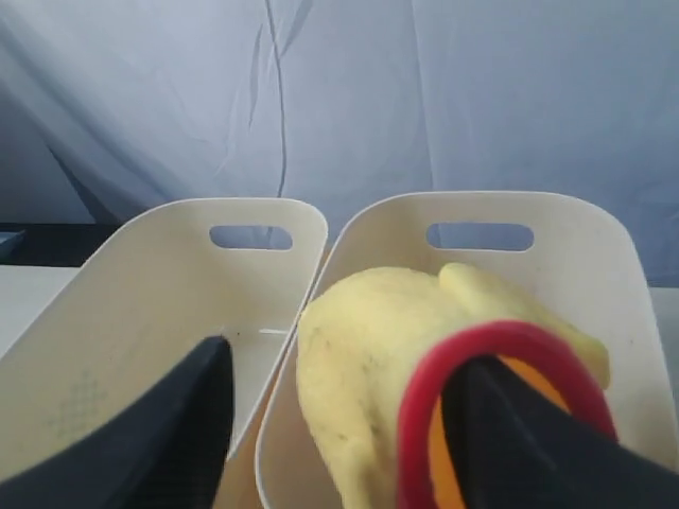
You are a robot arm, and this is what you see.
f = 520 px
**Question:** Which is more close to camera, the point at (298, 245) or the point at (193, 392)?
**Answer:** the point at (193, 392)

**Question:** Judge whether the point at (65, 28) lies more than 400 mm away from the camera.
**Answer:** yes

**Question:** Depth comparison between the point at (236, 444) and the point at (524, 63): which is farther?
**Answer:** the point at (524, 63)

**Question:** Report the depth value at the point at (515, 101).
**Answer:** 507 mm

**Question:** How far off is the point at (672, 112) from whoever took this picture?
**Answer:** 472 mm

